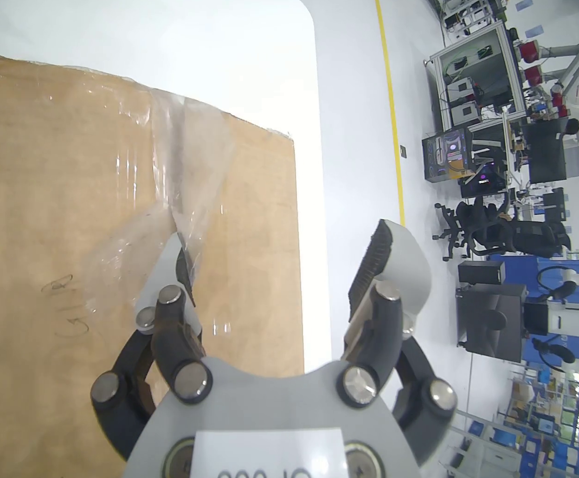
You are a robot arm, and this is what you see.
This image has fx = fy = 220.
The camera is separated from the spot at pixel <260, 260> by 20cm.
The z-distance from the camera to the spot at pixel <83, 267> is 12cm.
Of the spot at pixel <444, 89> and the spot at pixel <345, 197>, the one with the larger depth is the spot at pixel <444, 89>.
